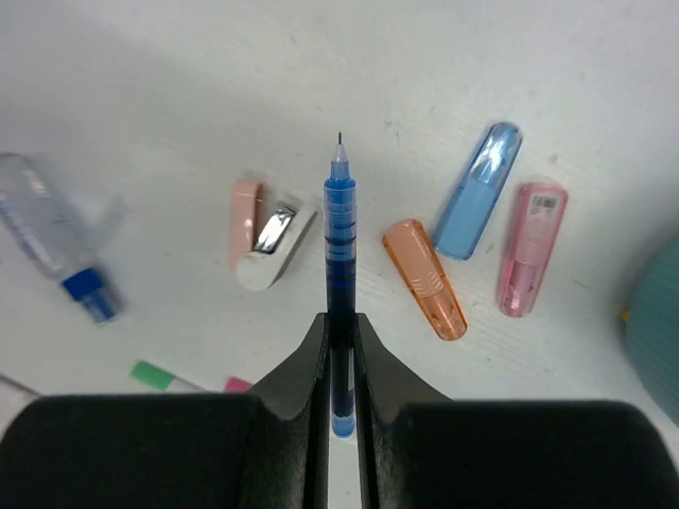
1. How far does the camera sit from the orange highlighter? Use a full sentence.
The range from the camera to the orange highlighter is 26.3 centimeters.
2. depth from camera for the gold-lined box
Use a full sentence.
I can't answer that: there isn't a gold-lined box in the photo.
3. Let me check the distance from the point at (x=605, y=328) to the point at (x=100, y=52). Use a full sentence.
The actual distance between the point at (x=605, y=328) and the point at (x=100, y=52) is close to 37.3 centimeters.
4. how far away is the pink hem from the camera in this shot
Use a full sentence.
I can't answer that: there isn't a pink hem in the photo.
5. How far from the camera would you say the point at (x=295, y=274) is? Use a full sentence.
The point at (x=295, y=274) sits 28.6 centimeters from the camera.
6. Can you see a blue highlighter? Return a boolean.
True
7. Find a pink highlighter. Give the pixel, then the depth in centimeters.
(x=528, y=263), 25.5 centimeters
